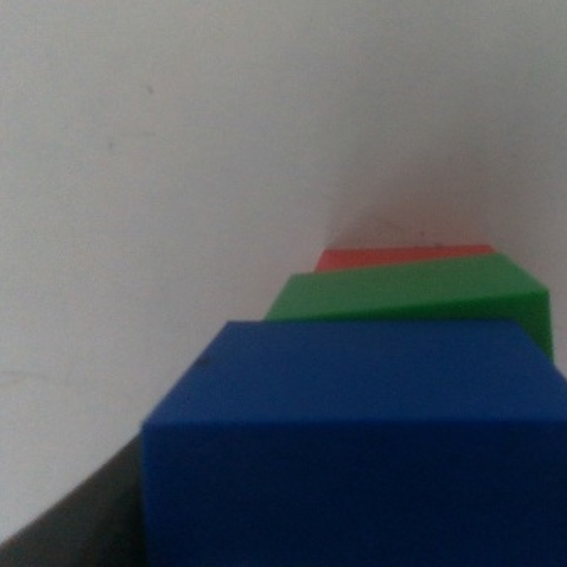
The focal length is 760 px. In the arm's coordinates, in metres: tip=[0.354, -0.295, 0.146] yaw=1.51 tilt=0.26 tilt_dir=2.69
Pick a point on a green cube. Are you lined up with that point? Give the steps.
Green cube: at (466, 287)
Where the gripper would land: (404, 462)
Gap right in the image ≈ 0.018 m
Gap up in the image ≈ 0.021 m
Image right, in the arm's axes = (cos(yaw), sin(yaw)) = (cos(1.51), sin(1.51)) = (0.061, 0.998)
Image up, in the arm's axes = (-sin(yaw), cos(yaw)) = (-0.998, 0.061)
Move = gap right * image right + gap up * image up = 0.018 * (0.061, 0.998) + 0.021 * (-0.998, 0.061) = (-0.020, 0.019) m
Target = tip + move = (0.354, -0.295) + (-0.020, 0.019) = (0.334, -0.276) m
Distance to move = sqrt((-0.020)^2 + 0.019^2) = 0.028 m
Lined up (within 0.02 m)? 0.028 >= 0.02, so no
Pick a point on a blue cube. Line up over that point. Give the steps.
Blue cube: at (361, 442)
Where the gripper would land: (404, 462)
Gap right in the image ≈ -0.008 m
Gap up in the image ≈ 0.013 m
Image right, in the arm's axes = (cos(yaw), sin(yaw)) = (cos(1.51), sin(1.51)) = (0.061, 0.998)
Image up, in the arm's axes = (-sin(yaw), cos(yaw)) = (-0.998, 0.061)
Move = gap right * image right + gap up * image up = -0.008 * (0.061, 0.998) + 0.013 * (-0.998, 0.061) = (-0.013, -0.007) m
Target = tip + move = (0.354, -0.295) + (-0.013, -0.007) = (0.341, -0.302) m
Distance to move = sqrt((-0.013)^2 + (-0.007)^2) = 0.015 m
Lined up to begin with (within 0.02 m)? 0.015 < 0.02, so yes
